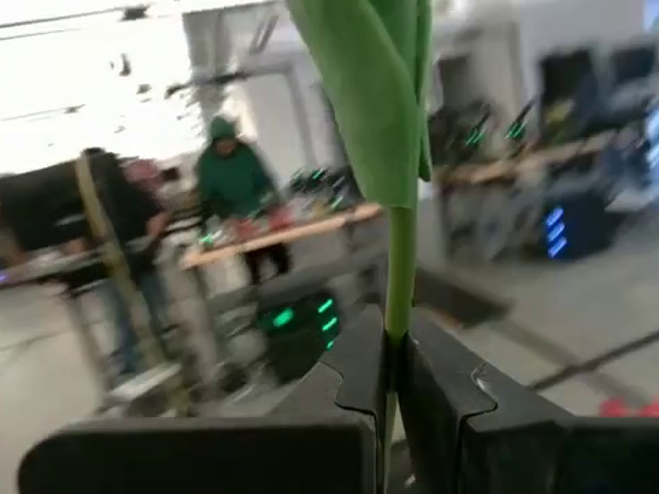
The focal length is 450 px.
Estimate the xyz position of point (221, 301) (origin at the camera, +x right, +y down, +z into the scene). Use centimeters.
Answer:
(-70.4, 35.6, 295.1)

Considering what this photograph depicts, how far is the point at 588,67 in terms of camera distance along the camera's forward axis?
3.811m

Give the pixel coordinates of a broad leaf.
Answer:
(372, 96)

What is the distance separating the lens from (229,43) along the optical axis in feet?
12.154

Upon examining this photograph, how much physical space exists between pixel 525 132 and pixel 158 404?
11.687ft

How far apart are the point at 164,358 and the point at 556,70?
12.987ft

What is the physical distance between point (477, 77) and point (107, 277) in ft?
10.810

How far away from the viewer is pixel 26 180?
2364 millimetres

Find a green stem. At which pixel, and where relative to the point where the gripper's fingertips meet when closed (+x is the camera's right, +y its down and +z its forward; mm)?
(397, 261), offset (-1, -17, -20)

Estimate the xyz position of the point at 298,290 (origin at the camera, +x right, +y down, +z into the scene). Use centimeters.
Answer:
(-19.4, 27.6, 285.7)

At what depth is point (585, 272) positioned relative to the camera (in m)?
3.257

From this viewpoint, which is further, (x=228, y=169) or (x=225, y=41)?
(x=225, y=41)

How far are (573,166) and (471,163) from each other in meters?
0.942

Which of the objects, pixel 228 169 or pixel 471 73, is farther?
pixel 471 73

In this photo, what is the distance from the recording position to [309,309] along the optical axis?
9.351 feet

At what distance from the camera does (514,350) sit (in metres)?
2.488

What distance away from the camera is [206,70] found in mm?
3689

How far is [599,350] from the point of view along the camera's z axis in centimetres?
228.0
